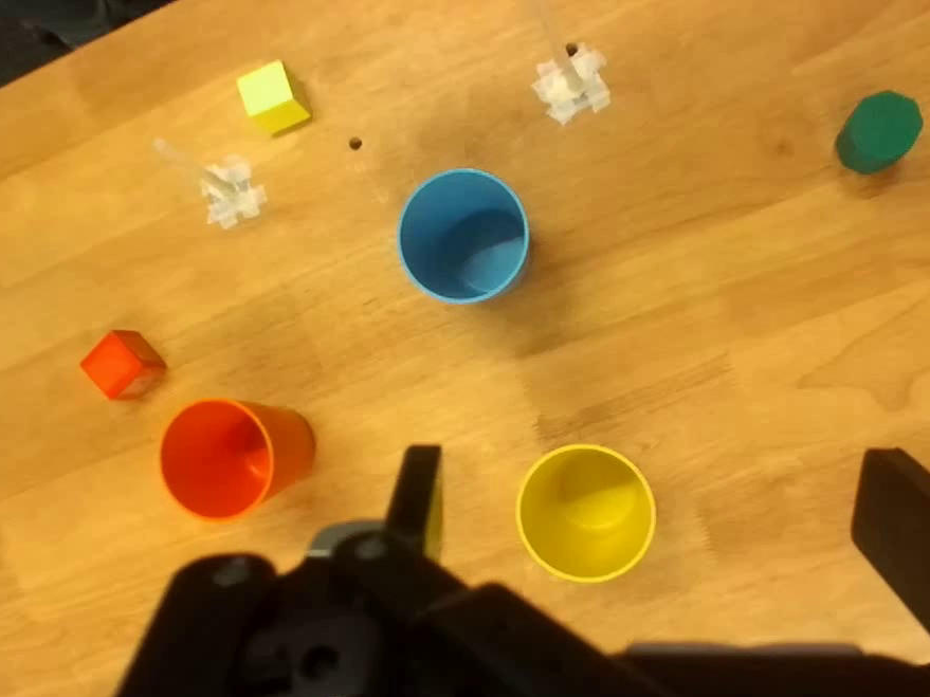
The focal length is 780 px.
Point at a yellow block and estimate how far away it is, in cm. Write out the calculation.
Location: (274, 98)
Edge pixels: (245, 112), (297, 88)
Size in pixels = √((297 − 245)² + (112 − 88)²) = 57 px
Real size ≈ 4.0 cm
Depth = focal length × real size ÷ size in pixels = 780 × 4.0 ÷ 57 = 54.7 cm
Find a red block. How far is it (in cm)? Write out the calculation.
Location: (123, 364)
Edge pixels: (100, 340), (147, 392)
Size in pixels = √((147 − 100)² + (392 − 340)²) = 70 px
Real size ≈ 4.8 cm
Depth = focal length × real size ÷ size in pixels = 780 × 4.8 ÷ 70 = 53.5 cm
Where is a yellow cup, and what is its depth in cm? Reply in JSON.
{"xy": [586, 514], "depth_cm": 51.7}
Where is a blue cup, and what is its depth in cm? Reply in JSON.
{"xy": [462, 237], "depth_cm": 52.4}
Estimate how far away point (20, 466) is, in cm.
60.0
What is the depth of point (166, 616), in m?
0.10
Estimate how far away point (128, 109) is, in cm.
57.1
